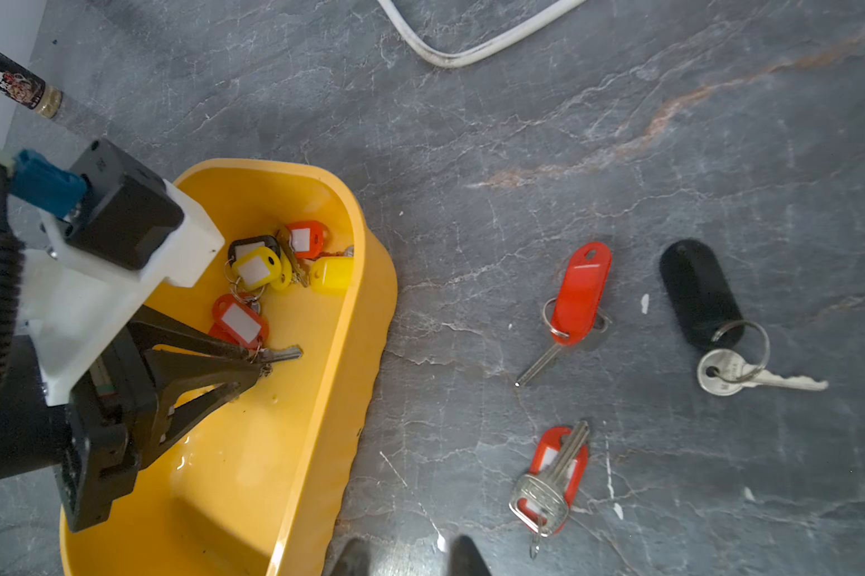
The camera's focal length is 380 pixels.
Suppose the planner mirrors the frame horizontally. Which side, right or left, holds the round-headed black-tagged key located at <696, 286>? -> Left
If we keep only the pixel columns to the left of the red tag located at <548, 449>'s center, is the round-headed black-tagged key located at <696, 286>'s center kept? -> No
